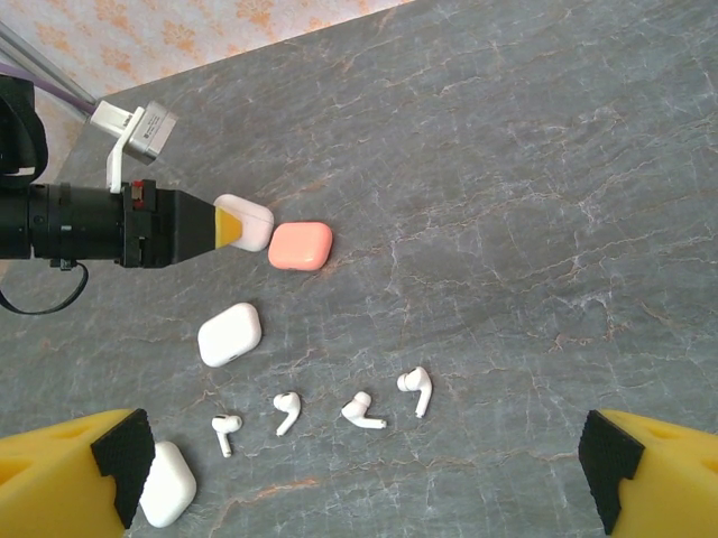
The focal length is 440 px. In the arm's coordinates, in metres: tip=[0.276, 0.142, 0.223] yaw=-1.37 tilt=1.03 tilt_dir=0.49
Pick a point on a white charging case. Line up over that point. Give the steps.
White charging case: pixel (230, 335)
Where the gripper would land: (514, 479)
Gap right in the image: about -0.212 m
Gap up in the image: about 0.115 m
Image right, in the arm's axes = (cos(yaw), sin(yaw)) = (cos(-1.37), sin(-1.37)) = (0.199, -0.980)
Image up, in the arm's axes = (-sin(yaw), cos(yaw)) = (0.980, 0.199)
Move = gap right * image right + gap up * image up = -0.212 * (0.199, -0.980) + 0.115 * (0.980, 0.199) = (0.071, 0.231) m
New position = tip + move = (0.276, 0.142) + (0.071, 0.231) = (0.347, 0.373) m
Distance to move = sqrt(0.071^2 + 0.231^2) = 0.242 m
Lined up before the move (within 0.02 m)? 0.242 >= 0.02, so no
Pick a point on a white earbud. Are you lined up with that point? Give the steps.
White earbud: pixel (355, 409)
Where the gripper would land: (514, 479)
Gap right in the image: about -0.099 m
Gap up in the image: about 0.047 m
Image right, in the arm's axes = (cos(yaw), sin(yaw)) = (cos(-1.37), sin(-1.37)) = (0.199, -0.980)
Image up, in the arm's axes = (-sin(yaw), cos(yaw)) = (0.980, 0.199)
Move = gap right * image right + gap up * image up = -0.099 * (0.199, -0.980) + 0.047 * (0.980, 0.199) = (0.026, 0.106) m
New position = tip + move = (0.276, 0.142) + (0.026, 0.106) = (0.302, 0.248) m
Distance to move = sqrt(0.026^2 + 0.106^2) = 0.109 m
Lined up (within 0.02 m)? 0.109 >= 0.02, so no
